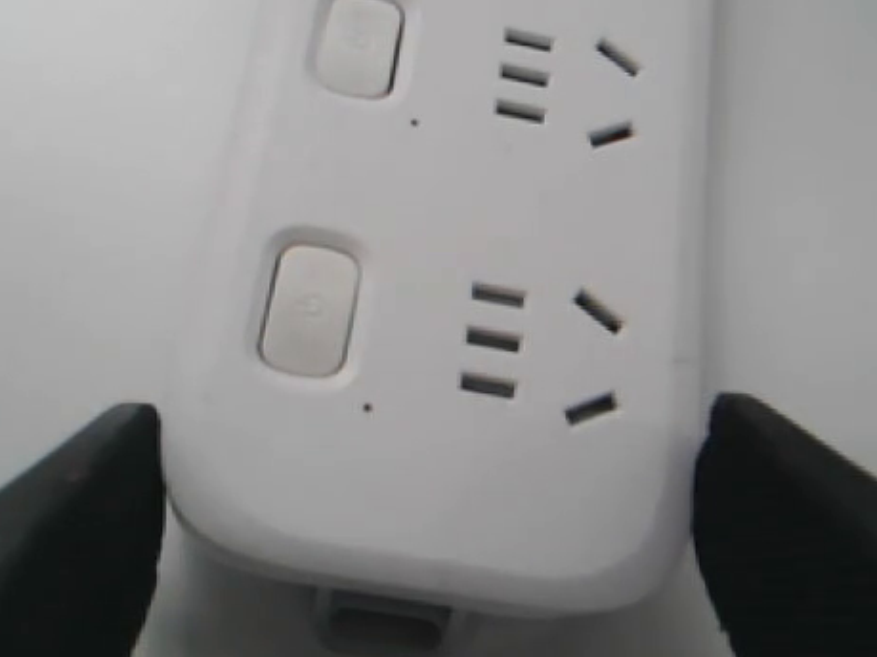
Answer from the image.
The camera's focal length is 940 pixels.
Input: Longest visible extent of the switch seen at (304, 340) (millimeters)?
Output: approx. 17 millimeters
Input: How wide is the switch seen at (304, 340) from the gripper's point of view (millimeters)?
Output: approx. 11 millimeters
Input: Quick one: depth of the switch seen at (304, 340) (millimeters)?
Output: approx. 122 millimeters
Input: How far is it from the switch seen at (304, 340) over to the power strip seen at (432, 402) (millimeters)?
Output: approx. 18 millimeters
